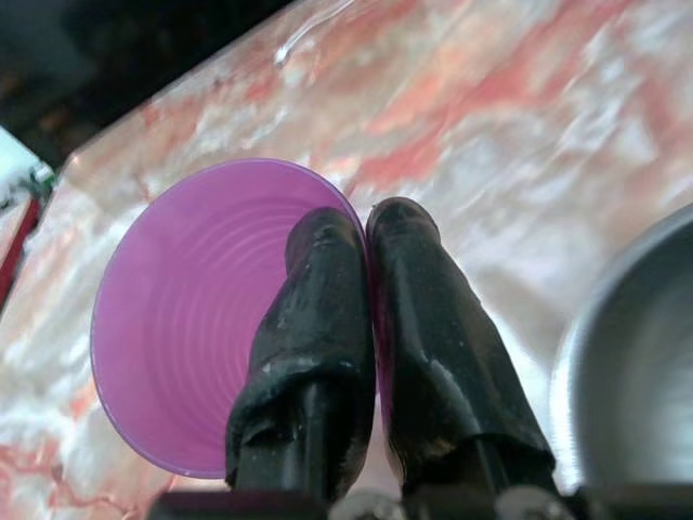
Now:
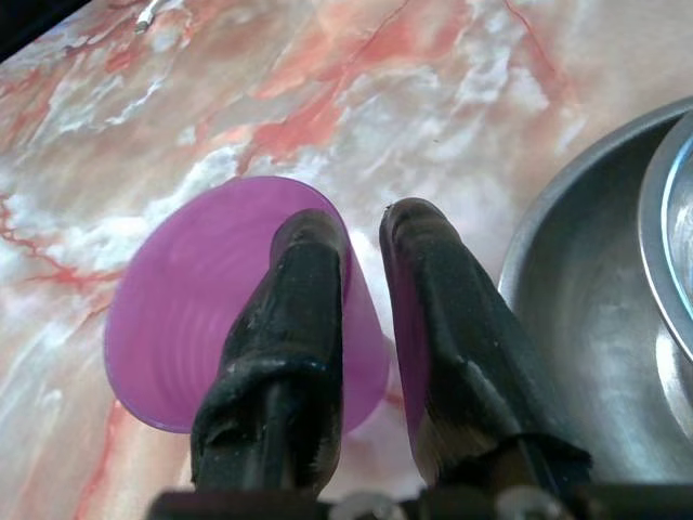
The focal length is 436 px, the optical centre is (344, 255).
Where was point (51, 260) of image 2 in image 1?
hidden
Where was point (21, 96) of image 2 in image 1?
[176, 120]
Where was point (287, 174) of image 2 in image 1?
hidden
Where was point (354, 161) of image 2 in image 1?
[449, 198]
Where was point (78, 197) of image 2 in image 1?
hidden
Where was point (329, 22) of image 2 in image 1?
[443, 65]
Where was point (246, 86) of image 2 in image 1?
[360, 121]
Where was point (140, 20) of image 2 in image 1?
[277, 60]
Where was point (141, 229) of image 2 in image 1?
hidden
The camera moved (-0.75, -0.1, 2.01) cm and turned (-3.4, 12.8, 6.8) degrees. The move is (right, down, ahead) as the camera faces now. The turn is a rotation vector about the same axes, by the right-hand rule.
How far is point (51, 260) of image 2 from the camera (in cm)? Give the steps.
Match in image 1: hidden, so can't triangulate
Depth by eye ≈ 30.5 cm
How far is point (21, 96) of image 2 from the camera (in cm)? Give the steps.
Match in image 1: (176, 120)
Lens distortion: small
Corrected for the turn = (176, 120) rotated by (3.4, -12.8, -6.8) degrees = (26, 102)
Parallax in y = 102 − 96 = 6 px, too small to triangulate
Depth by eye ≈ 49.4 cm
